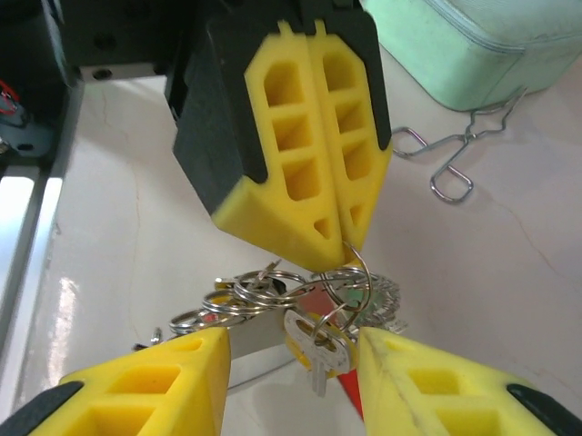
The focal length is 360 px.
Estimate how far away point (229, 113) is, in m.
0.080
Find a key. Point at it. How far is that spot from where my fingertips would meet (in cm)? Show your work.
Where the fingertips would meet: at (294, 345), depth ≈ 9.4 cm
Key: at (328, 354), depth ≈ 11.3 cm
Ahead = object depth − fingertip depth = 11.3 − 9.4 = 1.9 cm
Right of the fingertips ≈ 1.1 cm
Down from the fingertips ≈ 1.0 cm
Total distance = √(ahead² + right² + down²) = √(1.9² + 1.1² + 1.0²) = 2.4 cm
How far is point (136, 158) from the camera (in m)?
0.296
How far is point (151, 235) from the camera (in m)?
0.263
